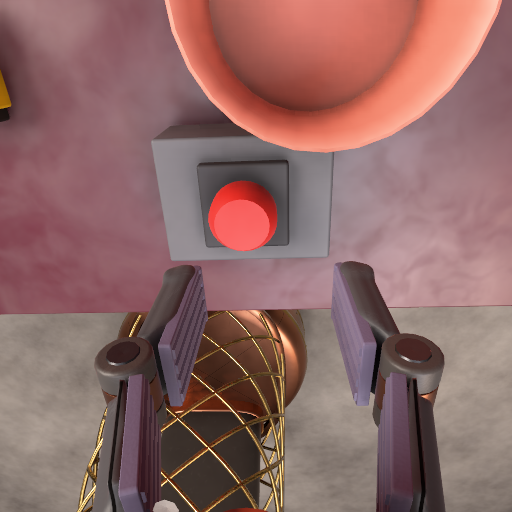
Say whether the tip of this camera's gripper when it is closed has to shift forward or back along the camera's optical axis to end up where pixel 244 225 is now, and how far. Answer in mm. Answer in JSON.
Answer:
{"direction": "forward", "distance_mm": 60}

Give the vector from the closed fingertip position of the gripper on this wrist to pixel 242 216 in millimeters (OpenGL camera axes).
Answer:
(-11, 39, -58)

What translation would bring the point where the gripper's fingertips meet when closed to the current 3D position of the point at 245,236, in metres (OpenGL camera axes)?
(-0.010, 0.030, -0.063)

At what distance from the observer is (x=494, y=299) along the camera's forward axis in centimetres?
30.3

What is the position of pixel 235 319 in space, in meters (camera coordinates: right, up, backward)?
(-0.049, -0.150, -0.914)

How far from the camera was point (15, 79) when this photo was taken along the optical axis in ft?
0.784

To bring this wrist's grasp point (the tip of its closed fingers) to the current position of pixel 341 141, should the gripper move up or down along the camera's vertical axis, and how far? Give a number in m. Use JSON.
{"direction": "up", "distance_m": 0.069}

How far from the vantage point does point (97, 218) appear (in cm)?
28.1

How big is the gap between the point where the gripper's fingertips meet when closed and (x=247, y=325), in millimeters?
888

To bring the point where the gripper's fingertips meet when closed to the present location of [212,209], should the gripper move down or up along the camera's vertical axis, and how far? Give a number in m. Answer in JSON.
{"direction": "up", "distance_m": 0.043}

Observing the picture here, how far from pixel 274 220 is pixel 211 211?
0.107ft

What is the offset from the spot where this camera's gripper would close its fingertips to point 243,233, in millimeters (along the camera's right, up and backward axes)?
(-11, 31, -62)

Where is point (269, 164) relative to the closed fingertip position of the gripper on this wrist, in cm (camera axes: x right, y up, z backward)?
(0.3, 6.8, -7.1)

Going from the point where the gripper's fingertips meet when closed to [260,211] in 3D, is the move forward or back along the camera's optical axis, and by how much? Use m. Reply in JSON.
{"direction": "forward", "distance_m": 0.056}

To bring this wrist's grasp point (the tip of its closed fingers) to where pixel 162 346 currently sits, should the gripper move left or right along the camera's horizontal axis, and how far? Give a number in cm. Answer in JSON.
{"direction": "left", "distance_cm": 2.9}

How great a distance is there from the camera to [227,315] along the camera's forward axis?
3.263 feet

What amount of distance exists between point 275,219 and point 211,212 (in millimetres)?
33

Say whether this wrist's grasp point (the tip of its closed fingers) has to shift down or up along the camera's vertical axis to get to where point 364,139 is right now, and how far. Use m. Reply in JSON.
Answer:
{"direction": "up", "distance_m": 0.070}

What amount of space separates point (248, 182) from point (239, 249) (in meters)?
0.035

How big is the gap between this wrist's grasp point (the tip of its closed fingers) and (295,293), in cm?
17.4
